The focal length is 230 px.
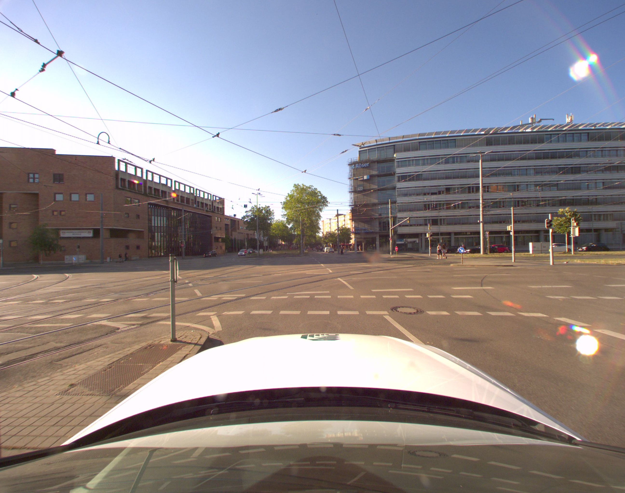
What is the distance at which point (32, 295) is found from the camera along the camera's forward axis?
29.7 feet

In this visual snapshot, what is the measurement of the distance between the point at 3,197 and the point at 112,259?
28058 mm

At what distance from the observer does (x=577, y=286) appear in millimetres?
8635

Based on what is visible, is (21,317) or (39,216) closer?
(21,317)

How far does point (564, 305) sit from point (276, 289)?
28.4ft

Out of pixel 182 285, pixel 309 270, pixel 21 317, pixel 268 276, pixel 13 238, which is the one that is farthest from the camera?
pixel 13 238

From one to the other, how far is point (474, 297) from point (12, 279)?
1024 inches

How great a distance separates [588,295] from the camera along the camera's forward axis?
7107mm

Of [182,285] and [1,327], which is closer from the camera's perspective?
[1,327]

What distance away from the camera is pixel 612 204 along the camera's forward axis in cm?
4783

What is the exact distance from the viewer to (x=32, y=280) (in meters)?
14.6

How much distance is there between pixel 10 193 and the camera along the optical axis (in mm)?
42896

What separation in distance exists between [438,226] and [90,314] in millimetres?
54304

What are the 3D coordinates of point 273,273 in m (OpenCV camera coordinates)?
(-2.89, 1.83, 15.54)

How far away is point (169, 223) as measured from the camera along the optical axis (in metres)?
57.5

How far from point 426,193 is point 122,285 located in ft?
173

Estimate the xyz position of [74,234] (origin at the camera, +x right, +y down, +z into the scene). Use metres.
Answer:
(-45.98, -2.07, 44.29)

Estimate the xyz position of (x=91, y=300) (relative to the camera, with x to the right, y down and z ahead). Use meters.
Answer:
(-7.55, 1.83, 7.85)

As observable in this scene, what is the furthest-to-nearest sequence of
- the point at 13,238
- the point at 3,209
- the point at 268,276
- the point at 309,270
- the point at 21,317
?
the point at 3,209, the point at 13,238, the point at 309,270, the point at 268,276, the point at 21,317

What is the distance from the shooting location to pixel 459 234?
1988 inches

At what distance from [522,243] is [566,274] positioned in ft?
161

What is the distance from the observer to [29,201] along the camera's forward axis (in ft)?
144

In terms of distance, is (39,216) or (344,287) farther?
(39,216)
